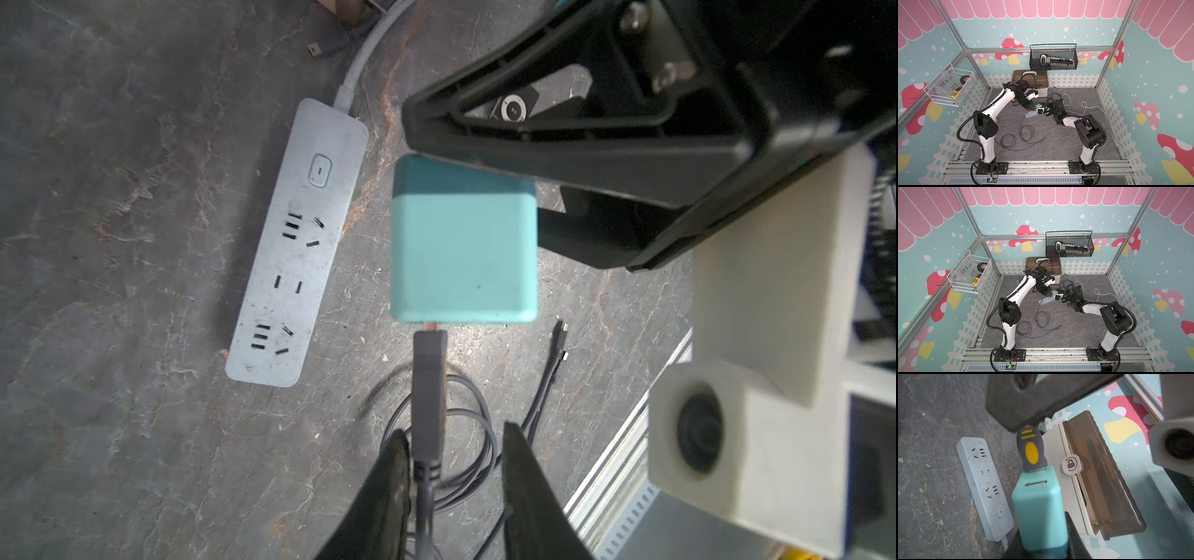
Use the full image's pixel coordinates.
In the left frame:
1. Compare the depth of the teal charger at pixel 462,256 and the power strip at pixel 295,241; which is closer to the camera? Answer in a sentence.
Checking the teal charger at pixel 462,256 against the power strip at pixel 295,241, the one with less depth is the teal charger.
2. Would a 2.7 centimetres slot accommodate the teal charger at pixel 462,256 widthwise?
No
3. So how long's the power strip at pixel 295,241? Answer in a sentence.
The estimate for the length of the power strip at pixel 295,241 is 17.4 centimetres.
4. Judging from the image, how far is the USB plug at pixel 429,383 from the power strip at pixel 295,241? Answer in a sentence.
The actual distance between the USB plug at pixel 429,383 and the power strip at pixel 295,241 is close to 15.4 centimetres.
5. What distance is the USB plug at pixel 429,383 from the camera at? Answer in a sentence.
The USB plug at pixel 429,383 lies at roughly 8.8 centimetres from the camera.
